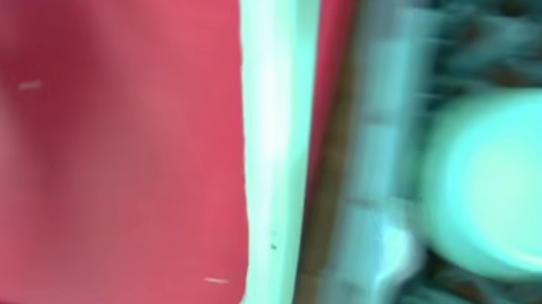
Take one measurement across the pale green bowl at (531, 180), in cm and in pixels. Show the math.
Actual span ≈ 10.3 cm
Edges: (541, 89), (541, 280)
Span in pixels = 280 - 89 = 191 px
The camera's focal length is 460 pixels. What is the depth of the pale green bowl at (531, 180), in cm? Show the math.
Depth = focal length * actual span / span in pixels = 460 * 10.3 / 191 = 24.8 cm
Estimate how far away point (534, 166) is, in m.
0.241
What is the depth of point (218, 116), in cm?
35.0
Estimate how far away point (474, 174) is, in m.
0.247
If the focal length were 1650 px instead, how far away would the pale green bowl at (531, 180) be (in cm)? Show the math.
Depth = focal length * actual span / span in pixels = 1650 * 10.3 / 191 = 89.0 cm
